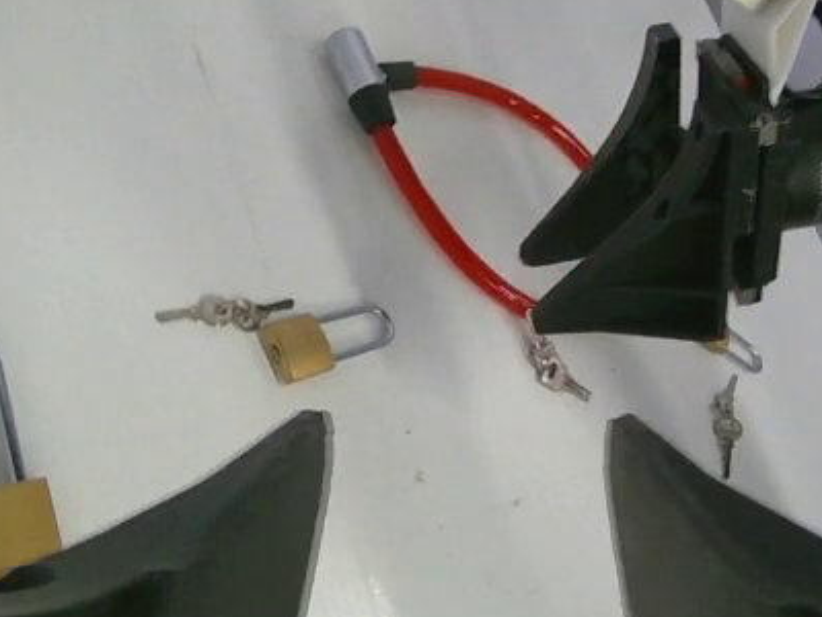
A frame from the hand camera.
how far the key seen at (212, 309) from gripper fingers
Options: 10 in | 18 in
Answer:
10 in
